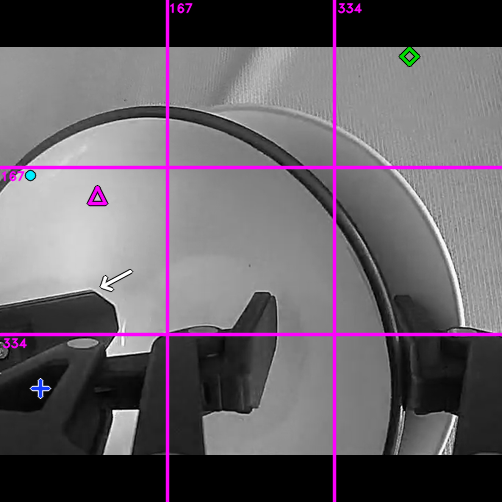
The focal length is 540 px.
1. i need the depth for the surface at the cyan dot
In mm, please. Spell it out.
one hundred fifty-one millimetres
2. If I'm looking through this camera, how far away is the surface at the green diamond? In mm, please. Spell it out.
two hundred twenty-two millimetres
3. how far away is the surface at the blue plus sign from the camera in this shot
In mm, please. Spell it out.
eighty-one millimetres
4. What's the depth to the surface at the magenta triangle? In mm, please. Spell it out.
one hundred sixty-one millimetres
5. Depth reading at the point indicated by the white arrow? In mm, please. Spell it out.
one hundred sixty-nine millimetres
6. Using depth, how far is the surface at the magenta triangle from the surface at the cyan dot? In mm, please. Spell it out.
twenty-two millimetres
